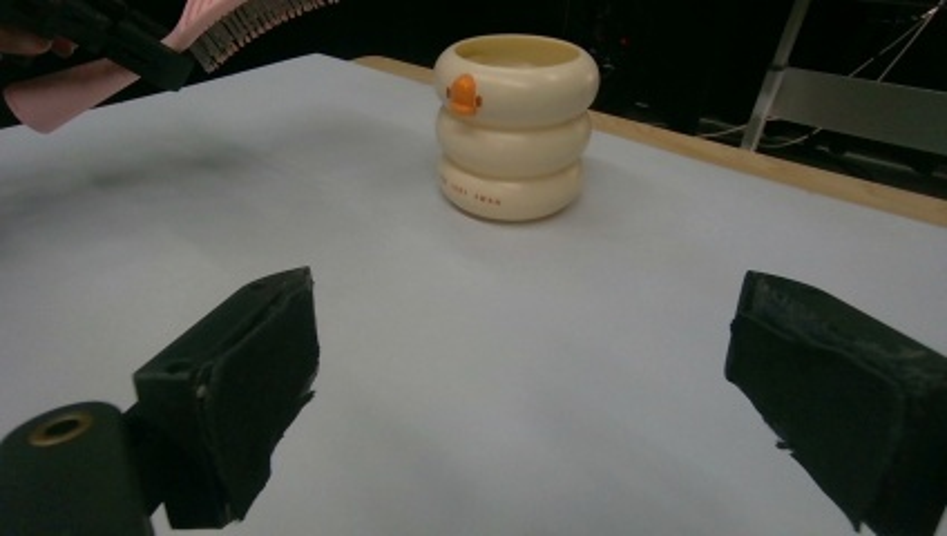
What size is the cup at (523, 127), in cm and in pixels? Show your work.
True size ≈ 9.6 cm
Opposite edges: (436, 127), (590, 127)
Size in pixels = 590 - 436 = 154 px
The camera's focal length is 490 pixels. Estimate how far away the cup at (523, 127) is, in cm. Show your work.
Depth = focal length × true size / size in pixels = 490 × 9.6 / 154 = 30.5 cm
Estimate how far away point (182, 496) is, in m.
0.064
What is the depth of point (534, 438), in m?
0.197
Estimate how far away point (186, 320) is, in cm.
25.1
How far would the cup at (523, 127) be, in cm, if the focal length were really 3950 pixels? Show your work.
Depth = focal length × true size / size in pixels = 3950 × 9.6 / 154 = 246.2 cm
